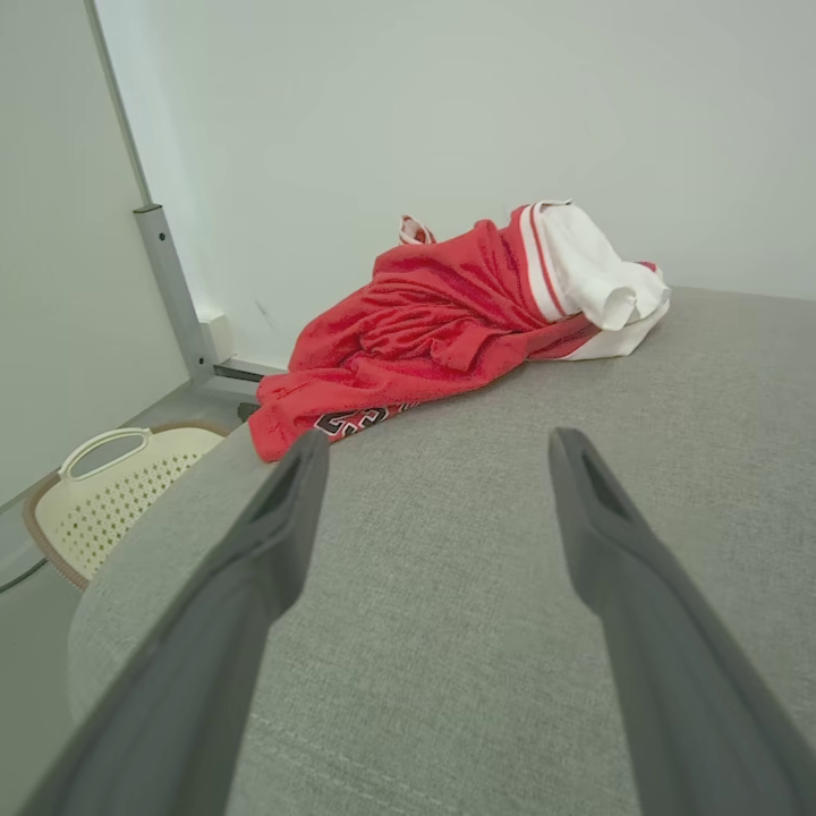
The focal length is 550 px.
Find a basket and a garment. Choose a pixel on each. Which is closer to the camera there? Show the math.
Basket: at (85, 508), depth ≈ 69.5 cm
Garment: at (483, 302), depth ≈ 35.8 cm
Depths: 35.8 < 69.5
Closer: garment
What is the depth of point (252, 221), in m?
0.890
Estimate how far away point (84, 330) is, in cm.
78.2
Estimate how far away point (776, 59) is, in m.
0.532
